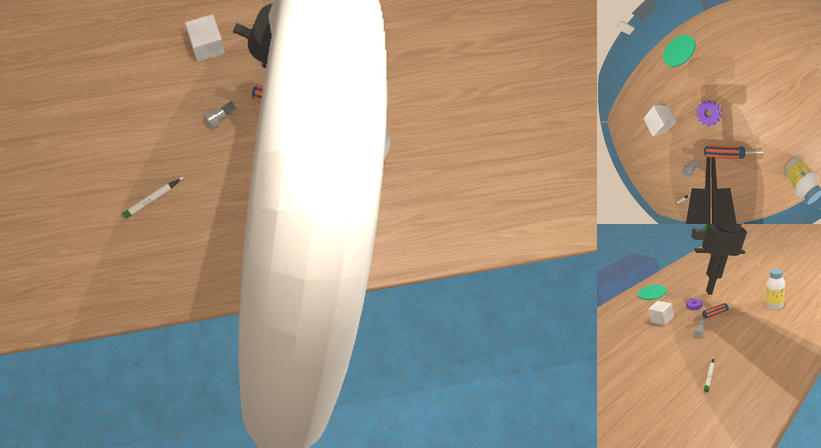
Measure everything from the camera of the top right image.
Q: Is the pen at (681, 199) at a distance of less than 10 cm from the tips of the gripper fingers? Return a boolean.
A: false
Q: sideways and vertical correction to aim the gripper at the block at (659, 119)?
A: 9.0 cm left and 4.0 cm up
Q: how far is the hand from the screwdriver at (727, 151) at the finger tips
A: 4.5 cm
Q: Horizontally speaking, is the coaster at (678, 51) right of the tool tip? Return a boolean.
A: false
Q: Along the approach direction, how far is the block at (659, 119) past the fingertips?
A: 5.3 cm
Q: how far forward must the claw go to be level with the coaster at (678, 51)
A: 11.4 cm
